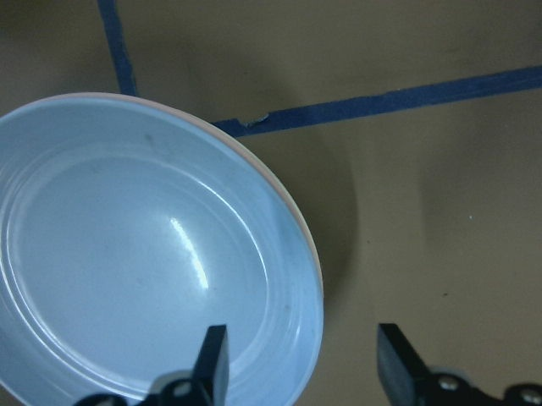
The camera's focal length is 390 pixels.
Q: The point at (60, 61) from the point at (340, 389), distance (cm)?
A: 25
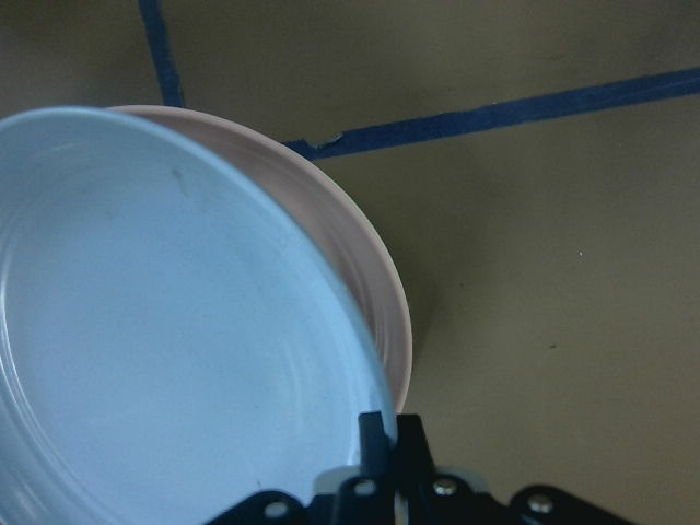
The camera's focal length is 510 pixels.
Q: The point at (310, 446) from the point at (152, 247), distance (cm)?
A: 9
